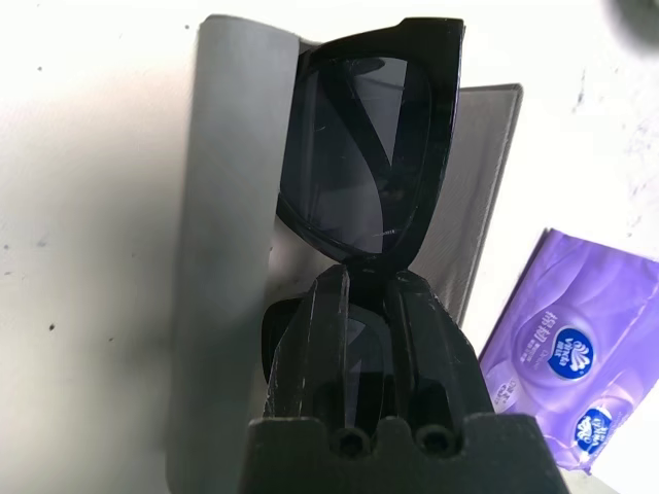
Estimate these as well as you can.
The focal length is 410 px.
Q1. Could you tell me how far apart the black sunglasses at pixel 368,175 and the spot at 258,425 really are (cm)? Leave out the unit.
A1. 7.7

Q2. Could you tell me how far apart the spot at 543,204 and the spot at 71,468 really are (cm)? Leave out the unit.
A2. 25.2

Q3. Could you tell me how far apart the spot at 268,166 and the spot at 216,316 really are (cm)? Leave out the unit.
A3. 4.6

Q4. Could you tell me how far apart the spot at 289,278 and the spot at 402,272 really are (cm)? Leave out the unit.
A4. 5.4

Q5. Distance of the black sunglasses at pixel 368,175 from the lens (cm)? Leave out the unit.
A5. 11.8

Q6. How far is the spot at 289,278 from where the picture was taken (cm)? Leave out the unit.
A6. 15.6

